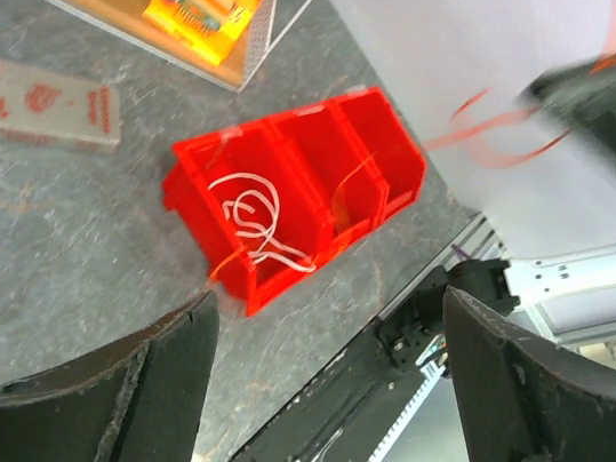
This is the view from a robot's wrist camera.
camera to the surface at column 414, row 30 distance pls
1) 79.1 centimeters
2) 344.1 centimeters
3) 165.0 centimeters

1

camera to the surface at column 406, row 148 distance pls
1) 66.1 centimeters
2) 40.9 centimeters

1

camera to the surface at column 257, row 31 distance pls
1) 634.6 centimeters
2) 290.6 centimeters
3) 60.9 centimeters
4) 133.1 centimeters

3

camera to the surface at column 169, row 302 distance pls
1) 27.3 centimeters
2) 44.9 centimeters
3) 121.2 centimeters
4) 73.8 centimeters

2

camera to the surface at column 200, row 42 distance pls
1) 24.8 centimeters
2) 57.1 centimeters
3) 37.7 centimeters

2

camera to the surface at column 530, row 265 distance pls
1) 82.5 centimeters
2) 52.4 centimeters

2

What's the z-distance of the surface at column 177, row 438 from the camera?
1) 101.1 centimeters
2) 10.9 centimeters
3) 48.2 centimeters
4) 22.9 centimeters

2

